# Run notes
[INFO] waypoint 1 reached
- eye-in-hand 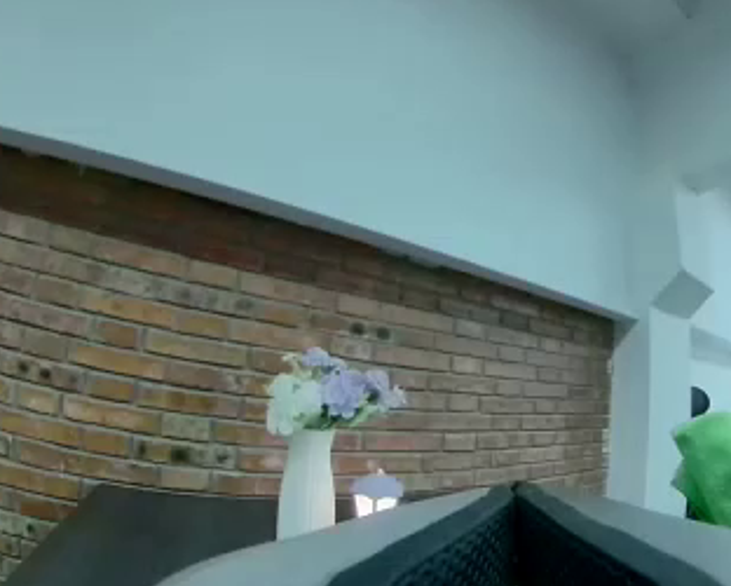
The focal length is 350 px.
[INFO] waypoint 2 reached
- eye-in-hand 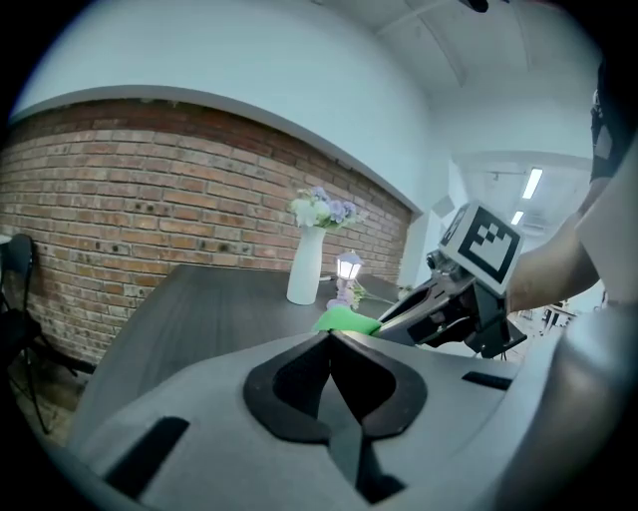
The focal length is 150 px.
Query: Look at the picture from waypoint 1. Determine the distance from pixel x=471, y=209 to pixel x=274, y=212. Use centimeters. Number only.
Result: 51.9
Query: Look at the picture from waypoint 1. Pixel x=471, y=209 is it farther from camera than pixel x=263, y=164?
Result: Yes.
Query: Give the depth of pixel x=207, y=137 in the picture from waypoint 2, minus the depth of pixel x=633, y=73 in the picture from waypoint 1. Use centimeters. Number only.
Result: -99.7
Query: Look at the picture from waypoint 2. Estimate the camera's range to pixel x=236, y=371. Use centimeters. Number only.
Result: 5.1
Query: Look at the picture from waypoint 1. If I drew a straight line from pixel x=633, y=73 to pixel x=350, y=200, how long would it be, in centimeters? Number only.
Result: 189.5
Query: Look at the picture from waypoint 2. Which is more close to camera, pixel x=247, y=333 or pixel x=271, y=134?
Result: pixel x=247, y=333
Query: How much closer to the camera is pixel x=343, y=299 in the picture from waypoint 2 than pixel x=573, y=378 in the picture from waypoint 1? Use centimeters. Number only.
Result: 70.0
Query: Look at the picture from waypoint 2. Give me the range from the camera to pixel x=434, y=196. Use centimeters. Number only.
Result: 117.3
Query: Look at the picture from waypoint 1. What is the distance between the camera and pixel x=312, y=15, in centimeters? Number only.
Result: 90.6
